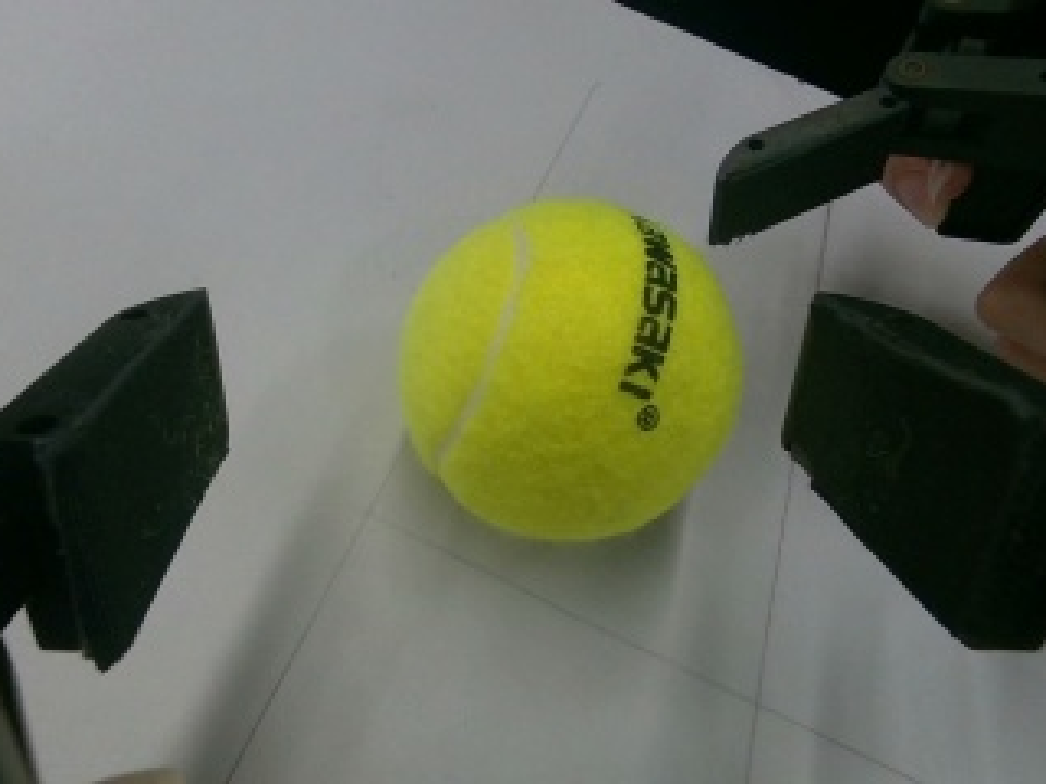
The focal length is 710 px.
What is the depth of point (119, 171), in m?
0.188
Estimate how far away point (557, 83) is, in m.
0.256
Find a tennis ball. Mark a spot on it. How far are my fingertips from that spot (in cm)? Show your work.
Where the fingertips would meet: at (491, 361), depth ≈ 10.8 cm
Tennis ball: at (570, 354), depth ≈ 11.2 cm
Forward = object depth − fingertip depth = 11.2 − 10.8 = 0.4 cm
Right of the fingertips ≈ 1.3 cm
Down from the fingertips ≈ -0.1 cm
Distance = √(forward² + right² + down²) = √(0.4² + 1.3² + (-0.1)²) = 1.4 cm
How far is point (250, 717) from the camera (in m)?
0.128
